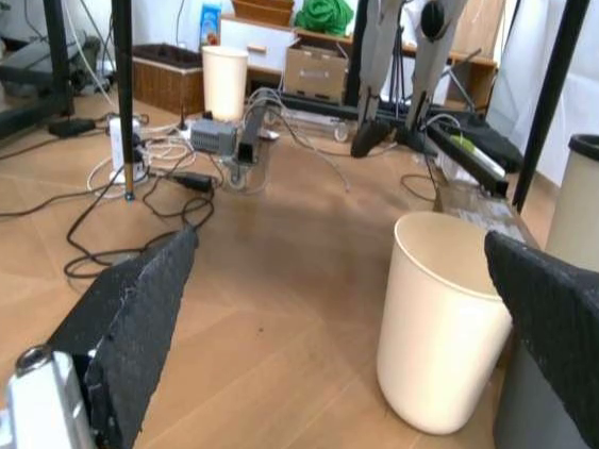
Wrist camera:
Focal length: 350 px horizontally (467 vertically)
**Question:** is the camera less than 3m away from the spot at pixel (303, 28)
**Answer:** Yes.

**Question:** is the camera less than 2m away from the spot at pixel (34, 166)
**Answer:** Yes.

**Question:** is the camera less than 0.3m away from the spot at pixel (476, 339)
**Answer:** No.

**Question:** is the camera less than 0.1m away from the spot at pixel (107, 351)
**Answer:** Yes.

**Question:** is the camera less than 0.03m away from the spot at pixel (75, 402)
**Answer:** No.

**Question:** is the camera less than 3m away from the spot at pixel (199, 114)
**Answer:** Yes.

